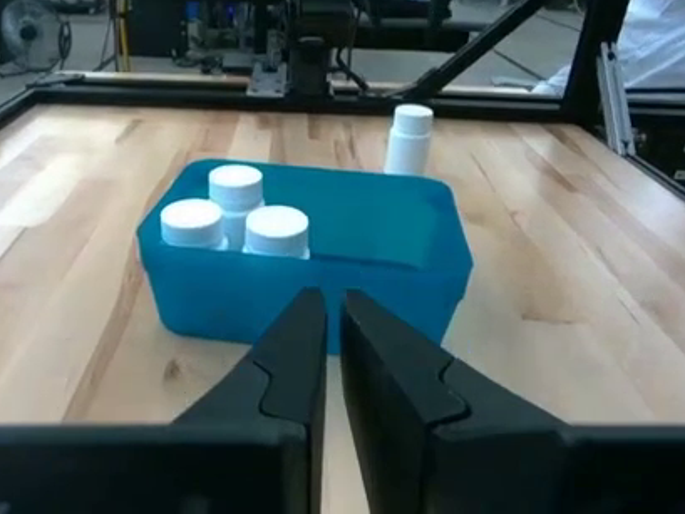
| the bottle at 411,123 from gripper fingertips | 0.43 m |
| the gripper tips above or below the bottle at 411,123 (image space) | below |
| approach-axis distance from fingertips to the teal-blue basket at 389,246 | 0.29 m |
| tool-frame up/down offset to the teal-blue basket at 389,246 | down by 0.11 m |
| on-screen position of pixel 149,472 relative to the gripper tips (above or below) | below |
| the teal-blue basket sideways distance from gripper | right by 0.07 m |
